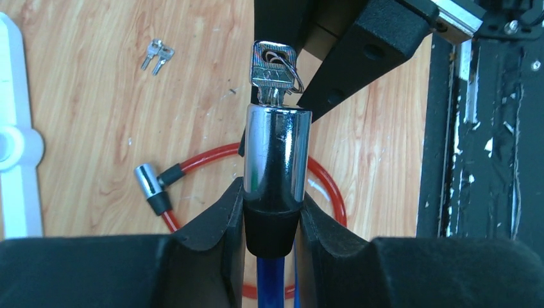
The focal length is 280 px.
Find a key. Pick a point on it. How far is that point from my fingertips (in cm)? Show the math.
Where the fingertips would meet: pixel (275, 191), depth ≈ 14.9 cm
Key: pixel (155, 45), depth ≈ 35.9 cm
Forward = object depth − fingertip depth = 35.9 − 14.9 = 21.0 cm
Right of the fingertips ≈ -15.8 cm
Down from the fingertips ≈ -16.4 cm
Total distance = √(forward² + right² + down²) = √(21.0² + (-15.8)² + (-16.4)²) = 31.0 cm
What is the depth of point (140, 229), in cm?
32.8
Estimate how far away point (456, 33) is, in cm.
9.1
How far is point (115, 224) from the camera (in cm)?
33.1
